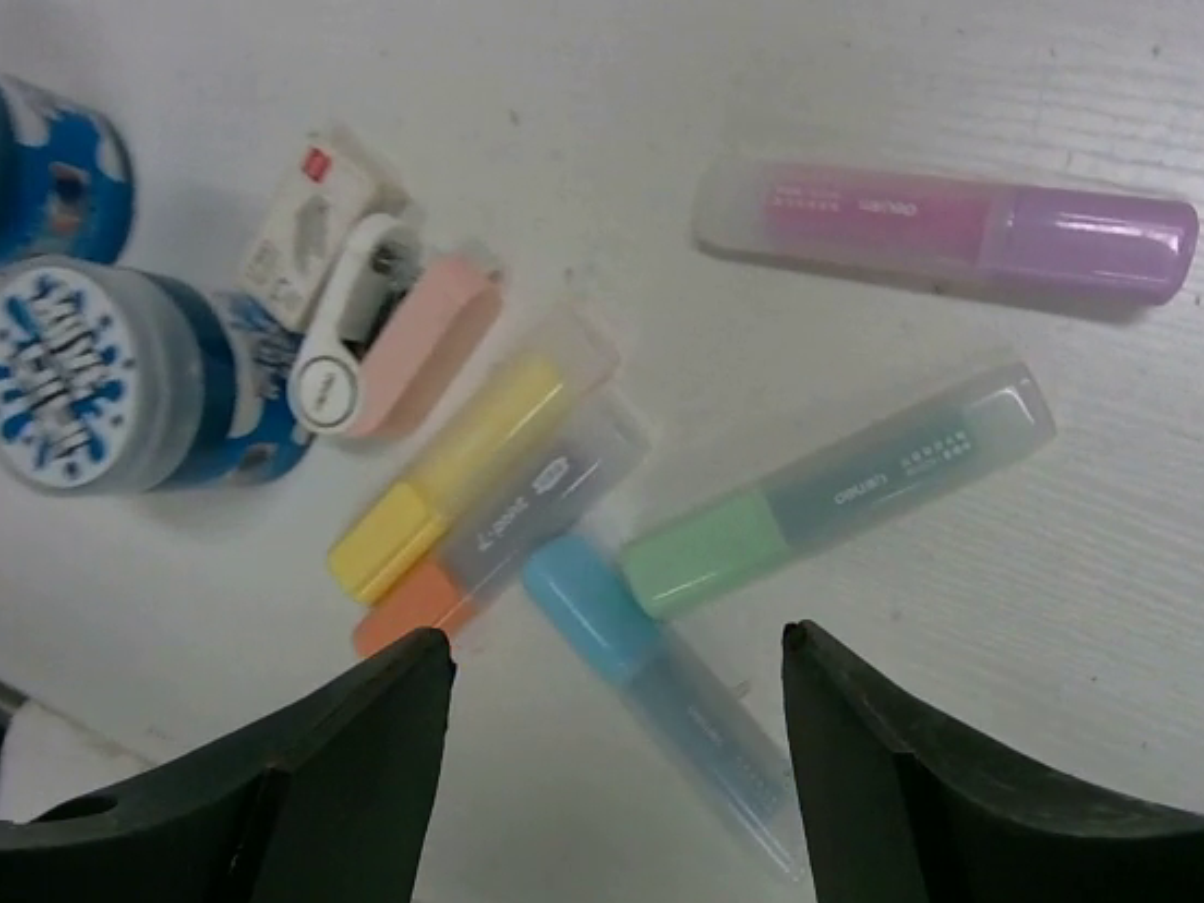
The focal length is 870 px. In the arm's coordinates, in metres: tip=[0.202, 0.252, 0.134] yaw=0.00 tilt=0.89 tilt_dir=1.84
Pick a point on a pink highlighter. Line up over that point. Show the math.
Pink highlighter: pixel (1104, 245)
Going straight down, the gripper lands at: (733, 589)
Gap right in the picture ~ 0.091 m
Gap up in the picture ~ 0.083 m
Picture right, in the arm's axes = (cos(yaw), sin(yaw)) = (cos(0.00), sin(0.00)) = (1.000, 0.000)
Picture up, in the arm's axes = (-sin(yaw), cos(yaw)) = (0.000, 1.000)
Move = gap right * picture right + gap up * picture up = 0.091 * (1.000, 0.000) + 0.083 * (0.000, 1.000) = (0.091, 0.083) m
Goal = tip + move = (0.202, 0.252) + (0.091, 0.083) = (0.293, 0.335) m
Distance to move = sqrt(0.091**2 + 0.083**2) = 0.123 m
Lined up to begin with (within 0.02 m)? 0.123 >= 0.02, so no
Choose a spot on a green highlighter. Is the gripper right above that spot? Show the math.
Green highlighter: pixel (986, 424)
Going straight down, the gripper lands at: (733, 589)
Gap right in the picture ~ 0.065 m
Gap up in the picture ~ 0.042 m
Picture right, in the arm's axes = (cos(yaw), sin(yaw)) = (cos(0.00), sin(0.00)) = (1.000, 0.000)
Picture up, in the arm's axes = (-sin(yaw), cos(yaw)) = (0.000, 1.000)
Move = gap right * picture right + gap up * picture up = 0.065 * (1.000, 0.000) + 0.042 * (0.000, 1.000) = (0.065, 0.042) m
Goal = tip + move = (0.202, 0.252) + (0.065, 0.042) = (0.267, 0.294) m
Distance to move = sqrt(0.065**2 + 0.042**2) = 0.077 m
Lined up (within 0.02 m)? 0.077 >= 0.02, so no
